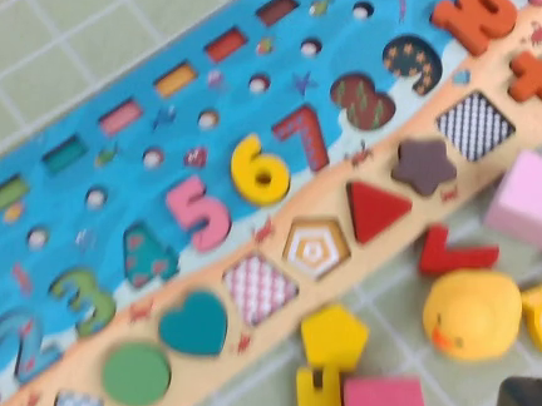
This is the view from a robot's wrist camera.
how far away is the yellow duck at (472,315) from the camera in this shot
35.9 cm
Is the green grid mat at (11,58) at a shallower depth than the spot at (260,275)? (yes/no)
No
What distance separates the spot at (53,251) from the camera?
42.1 cm
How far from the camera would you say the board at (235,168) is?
42.4 cm
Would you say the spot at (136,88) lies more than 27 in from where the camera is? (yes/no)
No
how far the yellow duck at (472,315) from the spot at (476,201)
8.8 cm
